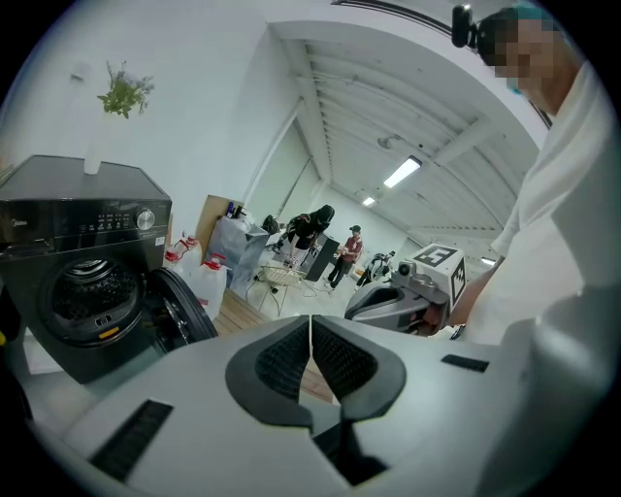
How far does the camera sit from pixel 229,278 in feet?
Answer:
Pixel 229,278 sits about 5.2 ft away.
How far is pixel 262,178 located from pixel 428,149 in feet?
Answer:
Best guess: 8.3 ft.
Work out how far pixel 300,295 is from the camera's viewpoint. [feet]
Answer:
I'd estimate 8.0 ft.
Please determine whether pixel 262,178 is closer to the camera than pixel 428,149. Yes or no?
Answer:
no
